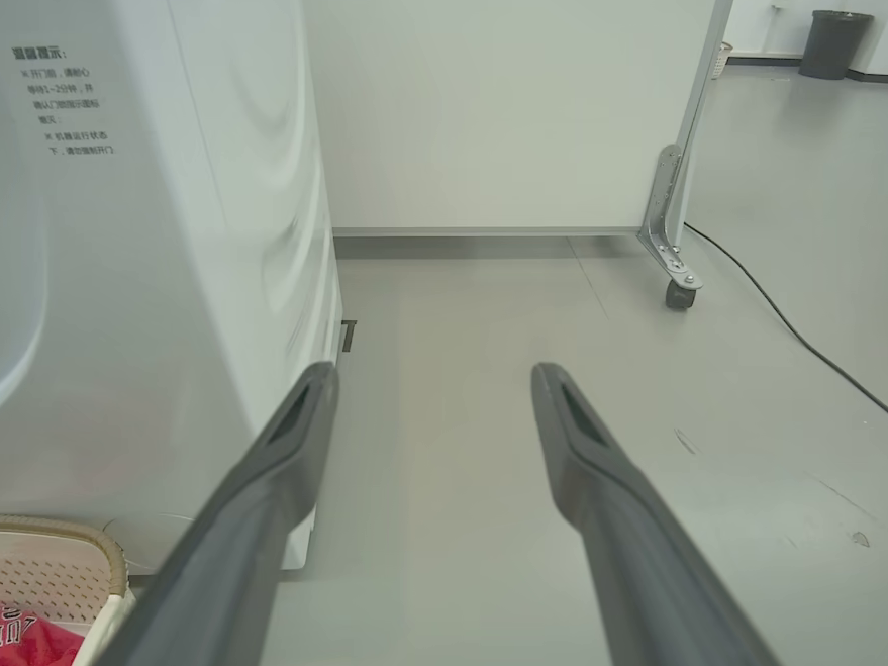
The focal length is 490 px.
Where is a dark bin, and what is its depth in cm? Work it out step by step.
Position in the image: (834, 39)
Edges: (807, 37), (857, 50)
Size in the image = √((857 - 807)² + (50 - 37)²) = 52 px
True size ≈ 26.9 cm
Depth = focal length · true size / size in the image = 490 · 26.9 / 52 = 253.5 cm
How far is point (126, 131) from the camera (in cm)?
22.0
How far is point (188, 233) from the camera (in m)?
0.255
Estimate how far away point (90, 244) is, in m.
0.251
